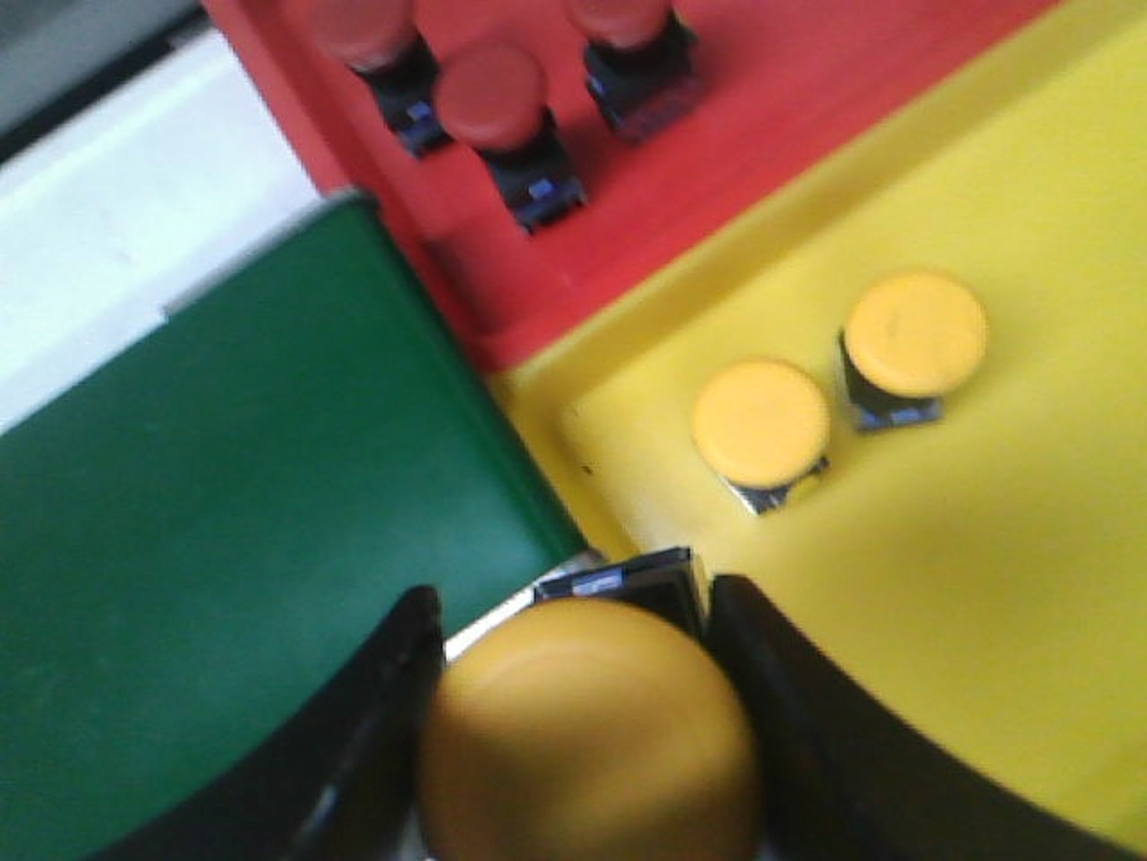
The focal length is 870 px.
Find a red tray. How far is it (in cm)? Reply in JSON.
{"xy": [802, 72], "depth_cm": 35.1}
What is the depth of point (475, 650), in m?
0.094
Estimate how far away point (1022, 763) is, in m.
0.280
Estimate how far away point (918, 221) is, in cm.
32.9
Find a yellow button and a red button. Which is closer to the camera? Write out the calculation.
Yellow button: pixel (918, 327), depth ≈ 24.6 cm
Red button: pixel (491, 88), depth ≈ 29.1 cm
Comparison: 24.6 < 29.1
Closer to the camera: yellow button
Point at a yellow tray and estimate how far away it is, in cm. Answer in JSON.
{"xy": [961, 560], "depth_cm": 29.8}
